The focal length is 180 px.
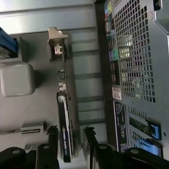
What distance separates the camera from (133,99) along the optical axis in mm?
224

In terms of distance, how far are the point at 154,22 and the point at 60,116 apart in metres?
0.15

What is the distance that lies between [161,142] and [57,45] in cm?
15.2

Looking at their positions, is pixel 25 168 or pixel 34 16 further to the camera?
pixel 34 16

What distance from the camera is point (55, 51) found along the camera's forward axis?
23.4 centimetres

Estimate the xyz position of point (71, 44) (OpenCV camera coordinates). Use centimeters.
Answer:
(-2.3, -6.7, 30.3)

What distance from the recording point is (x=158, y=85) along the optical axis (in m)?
0.17

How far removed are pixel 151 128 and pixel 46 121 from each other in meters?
0.17

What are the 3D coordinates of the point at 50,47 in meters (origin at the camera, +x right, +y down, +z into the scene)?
(-0.049, -0.054, 0.253)

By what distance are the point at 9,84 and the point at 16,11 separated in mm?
188

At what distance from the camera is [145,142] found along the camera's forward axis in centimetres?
19.3

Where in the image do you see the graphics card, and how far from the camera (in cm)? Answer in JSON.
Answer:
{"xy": [65, 129], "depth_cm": 22.7}

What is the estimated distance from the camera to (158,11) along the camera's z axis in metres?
0.16

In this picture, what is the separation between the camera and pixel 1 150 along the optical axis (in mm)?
284

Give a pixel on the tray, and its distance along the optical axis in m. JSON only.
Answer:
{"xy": [39, 105], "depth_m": 0.293}

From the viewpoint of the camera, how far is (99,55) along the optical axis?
29.4 cm

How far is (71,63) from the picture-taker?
0.30m

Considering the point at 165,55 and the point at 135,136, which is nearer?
the point at 165,55

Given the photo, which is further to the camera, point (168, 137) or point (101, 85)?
point (101, 85)
